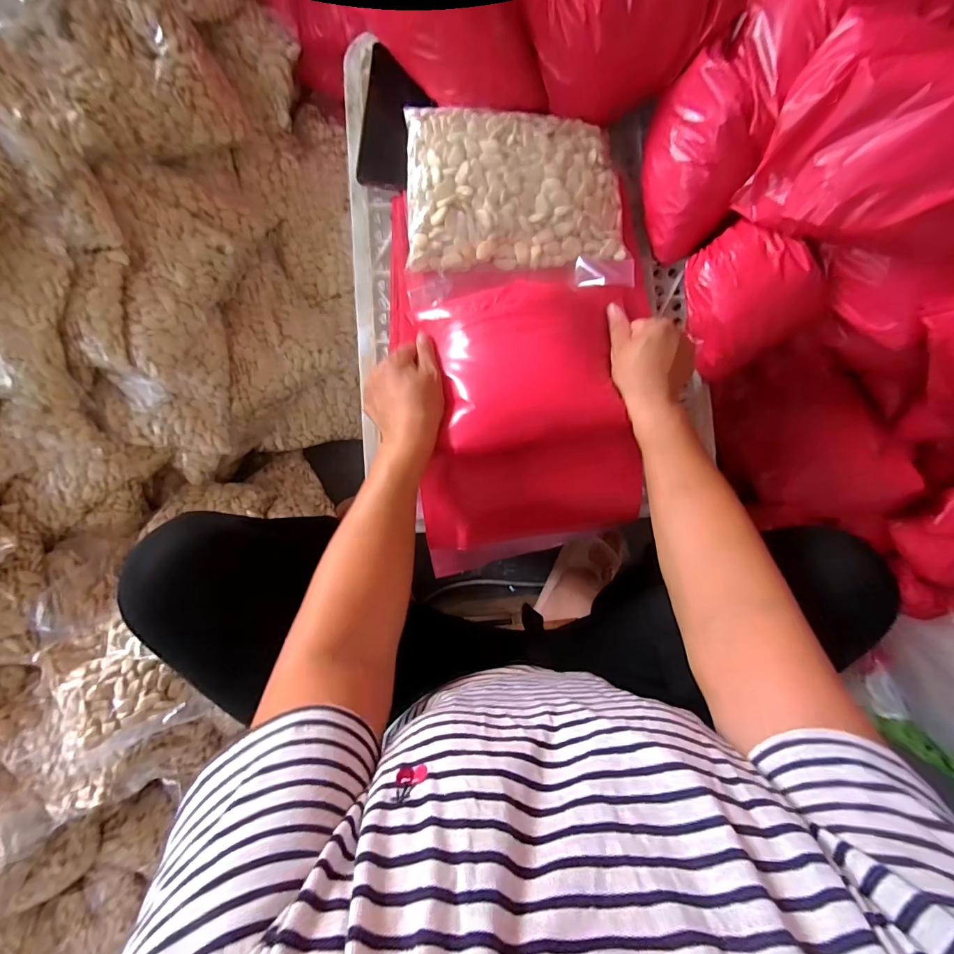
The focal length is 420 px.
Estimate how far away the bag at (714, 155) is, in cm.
44.7
